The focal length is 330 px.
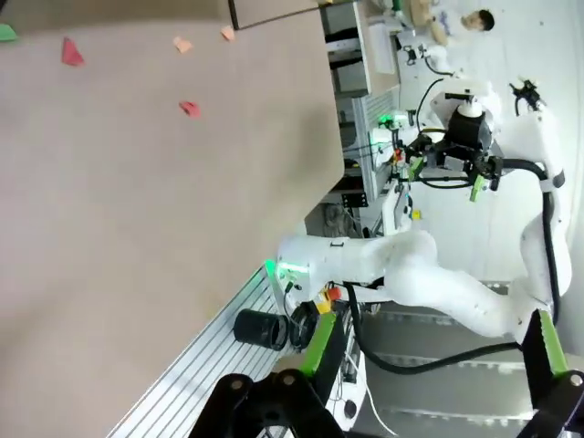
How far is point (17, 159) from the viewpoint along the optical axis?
0.694 ft
